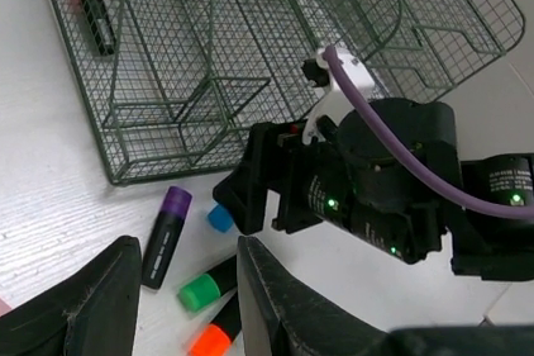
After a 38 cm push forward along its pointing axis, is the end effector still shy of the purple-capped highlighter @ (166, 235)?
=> No.
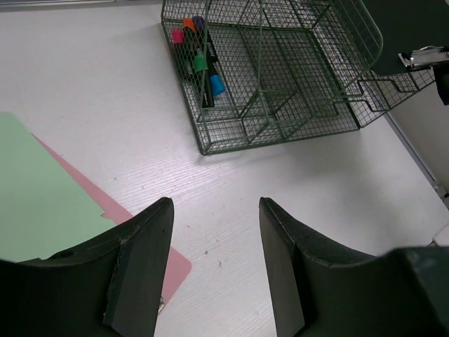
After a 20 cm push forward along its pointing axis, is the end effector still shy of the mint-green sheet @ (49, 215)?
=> No.
